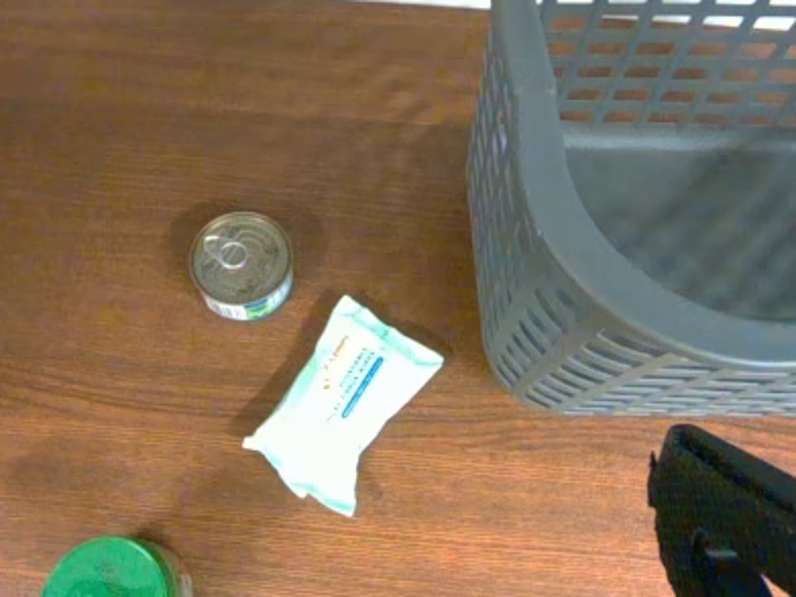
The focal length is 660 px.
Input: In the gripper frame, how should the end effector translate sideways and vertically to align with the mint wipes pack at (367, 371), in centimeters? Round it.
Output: It's 2 cm to the right and 21 cm down in the gripper's frame.
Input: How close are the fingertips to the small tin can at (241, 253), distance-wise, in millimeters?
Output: 396 mm in a straight line.
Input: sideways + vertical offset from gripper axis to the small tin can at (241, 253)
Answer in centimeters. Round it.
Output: Aligning the claw with the small tin can at (241, 253) in gripper coordinates takes 7 cm to the left and 16 cm down.
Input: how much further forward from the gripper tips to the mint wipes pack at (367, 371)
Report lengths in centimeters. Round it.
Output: Something like 29 cm.
